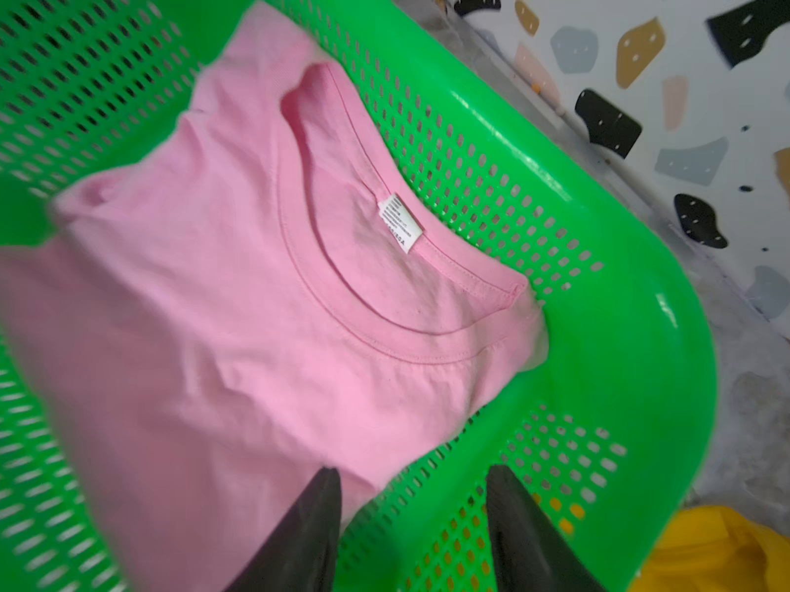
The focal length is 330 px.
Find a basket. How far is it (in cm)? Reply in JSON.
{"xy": [72, 77], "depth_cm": 18.4}
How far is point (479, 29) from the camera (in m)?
0.298
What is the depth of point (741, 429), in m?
0.223
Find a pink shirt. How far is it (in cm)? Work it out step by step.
Pixel: (236, 342)
Edge pixels: (102, 172), (380, 490)
Apparent span = √((380 - 102)² + (490 - 172)²) = 422 px
True span ≈ 25.2 cm
Distance from the camera = focal length · true span / apparent span = 330 · 25.2 / 422 = 19.7 cm
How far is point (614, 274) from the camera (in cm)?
15.1
